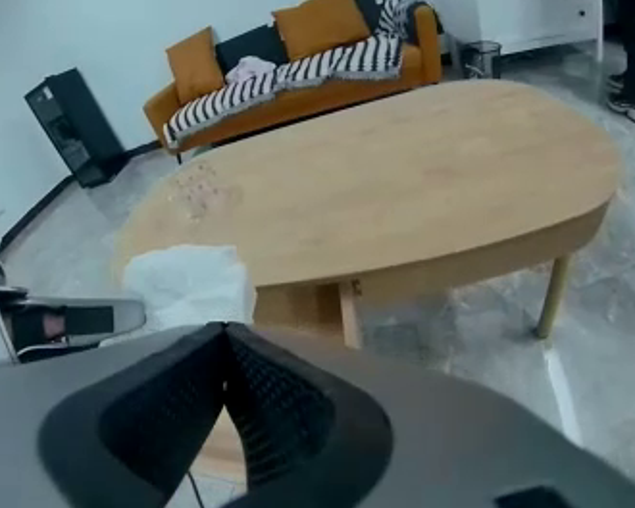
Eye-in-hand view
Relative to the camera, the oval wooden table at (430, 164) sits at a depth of 18.7 inches.
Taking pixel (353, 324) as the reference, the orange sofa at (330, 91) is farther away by 38.0 inches.
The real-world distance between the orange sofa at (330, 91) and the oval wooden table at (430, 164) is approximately 43.7 inches.
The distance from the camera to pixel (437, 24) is 45.6 inches.
